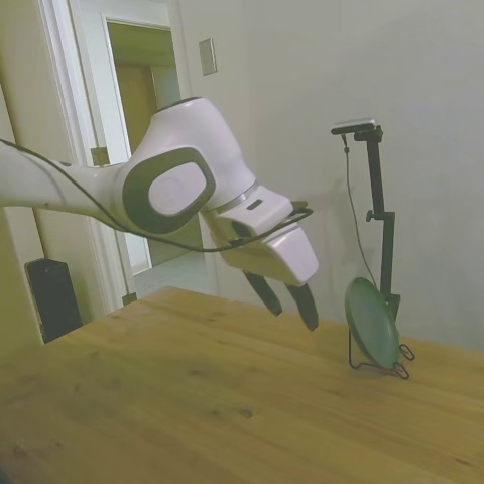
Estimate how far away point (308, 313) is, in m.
0.550
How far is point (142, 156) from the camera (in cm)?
44.6
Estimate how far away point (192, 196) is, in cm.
44.8
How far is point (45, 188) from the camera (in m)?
0.482
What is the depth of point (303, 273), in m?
0.478
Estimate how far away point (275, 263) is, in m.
0.503
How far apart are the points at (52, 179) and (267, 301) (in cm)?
35.5
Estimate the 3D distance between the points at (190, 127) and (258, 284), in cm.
26.9
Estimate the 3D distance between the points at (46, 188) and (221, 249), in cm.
26.7
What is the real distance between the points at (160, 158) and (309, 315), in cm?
29.1
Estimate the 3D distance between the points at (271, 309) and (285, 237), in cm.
19.7
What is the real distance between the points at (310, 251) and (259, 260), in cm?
8.0
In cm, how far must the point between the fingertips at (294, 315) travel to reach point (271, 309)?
4.3
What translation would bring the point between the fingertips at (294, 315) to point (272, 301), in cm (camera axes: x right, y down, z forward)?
-3.0, -1.6, 2.8
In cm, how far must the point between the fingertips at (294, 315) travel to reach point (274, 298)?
4.5
